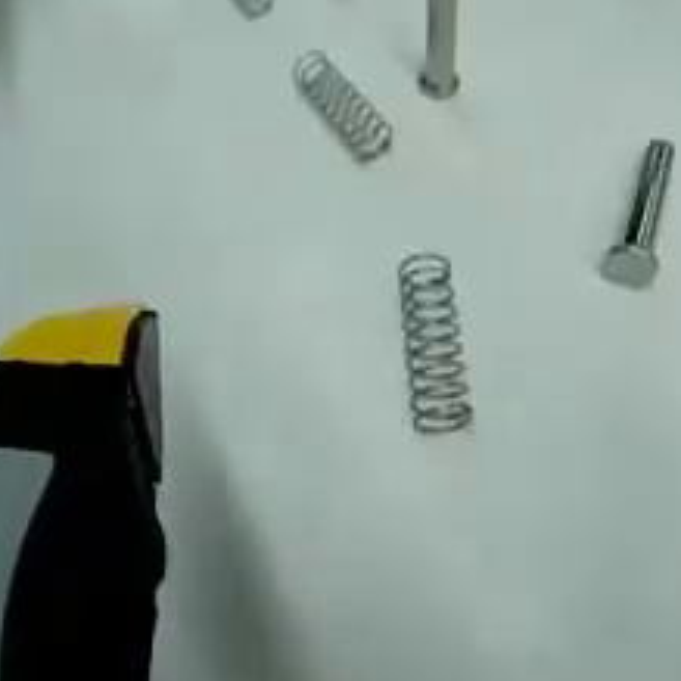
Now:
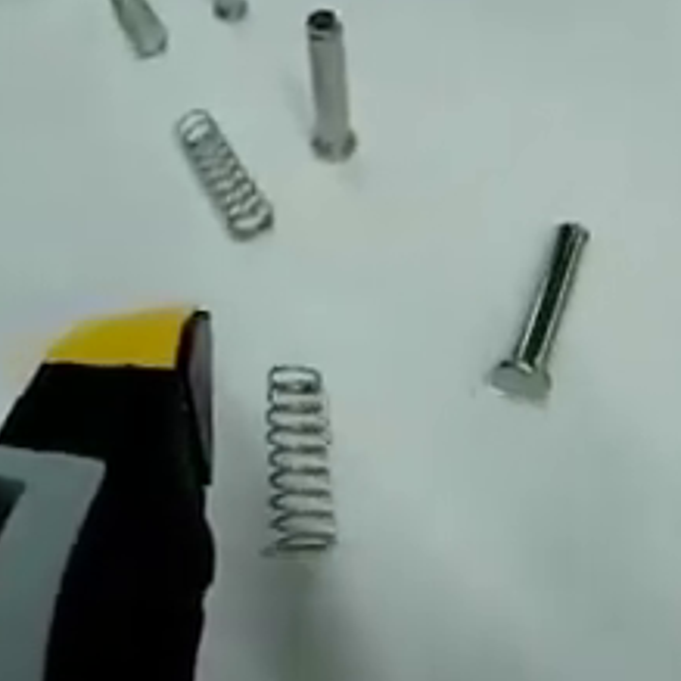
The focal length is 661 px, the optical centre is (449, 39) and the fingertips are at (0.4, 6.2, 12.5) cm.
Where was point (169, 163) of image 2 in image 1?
[288, 101]
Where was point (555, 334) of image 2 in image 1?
[656, 226]
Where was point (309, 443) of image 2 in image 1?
[439, 329]
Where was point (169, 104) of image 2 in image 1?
[283, 52]
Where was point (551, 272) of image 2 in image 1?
[648, 175]
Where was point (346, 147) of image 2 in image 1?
[451, 87]
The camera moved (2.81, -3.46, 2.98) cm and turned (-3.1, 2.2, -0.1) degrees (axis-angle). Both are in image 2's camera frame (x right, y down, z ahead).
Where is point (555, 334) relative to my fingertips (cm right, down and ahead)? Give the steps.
In image 1: (656, 226)
Lens distortion: significant, but it mostly cancels in the depth
Corrected for the turn = (656, 226) rotated by (3.1, -2.2, 0.1) degrees = (626, 186)
Shift in y = 186 - 334 = -148 px
Pixels from centre = 186 - 39 = 147 px
Depth = (focal length * move down - pixels from centre * move ahead) / shift = (661 * (-3.46) - 147 * 2.98) / (-148) = (-2287.06 - 438.06) / (-148) = -2725.12 / (-148) = 18.4 cm
Right of the camera ≈ 3.2 cm
Down from the camera ≈ 8.9 cm
From the fingertips = (right, down, depth) - fingertips = (3.2, 8.9, 18.4) - (0.4, 6.2, 12.5) = (2.8, 2.7, 5.9) cm
If I closed now, would that point be between the fingertips? no
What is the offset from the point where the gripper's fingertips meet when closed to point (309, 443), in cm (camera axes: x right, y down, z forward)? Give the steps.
In image 1: (439, 329)
Lens distortion: too large to triangulate
Estimated depth ≈ 15.0 cm
Right of the camera ≈ -3.7 cm
Down from the camera ≈ 10.8 cm
From the fingertips = (right, down, depth) - fingertips = (-3.7, 10.8, 15.0) - (0.4, 6.2, 12.5) = (-4.1, 4.6, 2.5) cm
If I closed now, would that point be between the fingertips? no
